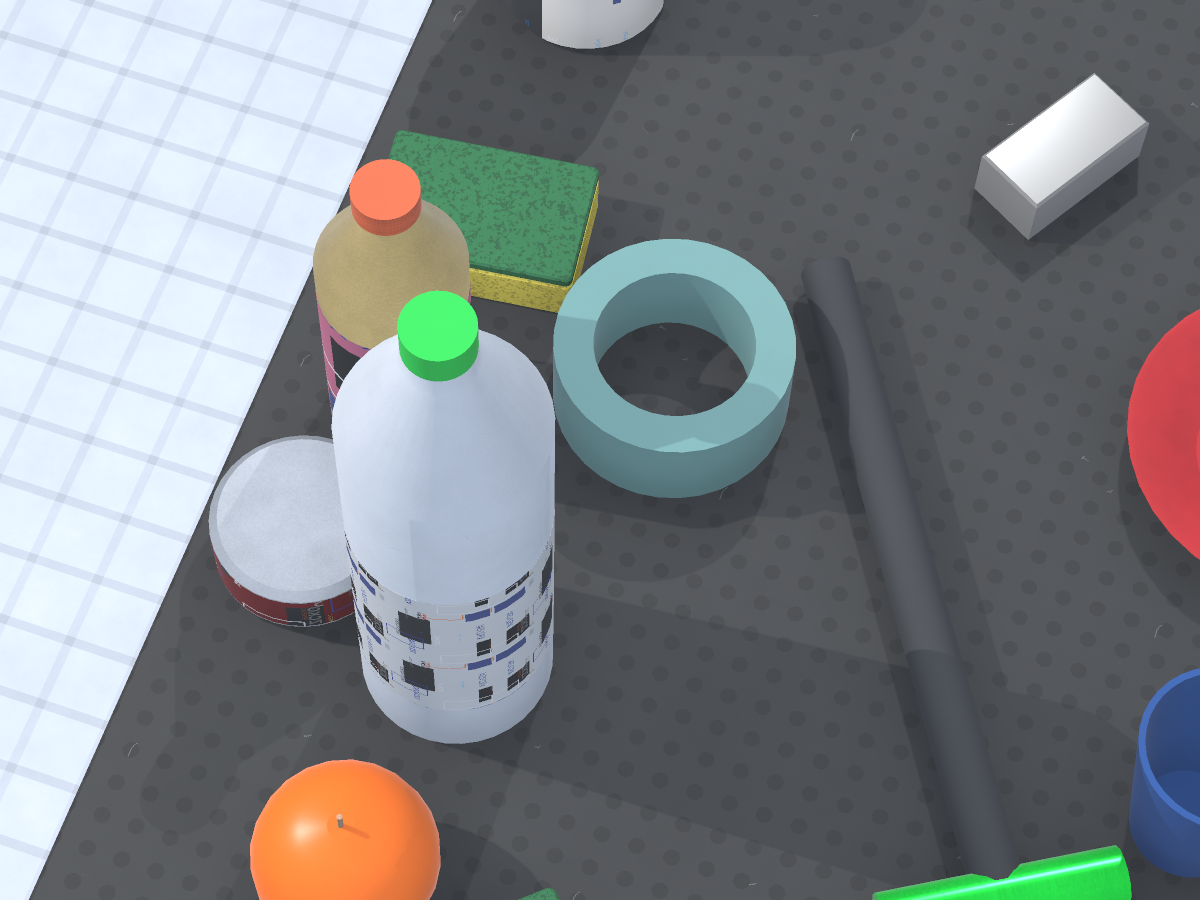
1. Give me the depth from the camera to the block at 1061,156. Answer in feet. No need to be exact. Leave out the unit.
5
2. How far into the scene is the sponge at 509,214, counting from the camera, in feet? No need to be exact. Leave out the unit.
5
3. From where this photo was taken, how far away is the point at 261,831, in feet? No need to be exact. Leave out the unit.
4
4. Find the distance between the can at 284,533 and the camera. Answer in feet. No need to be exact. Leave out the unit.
5
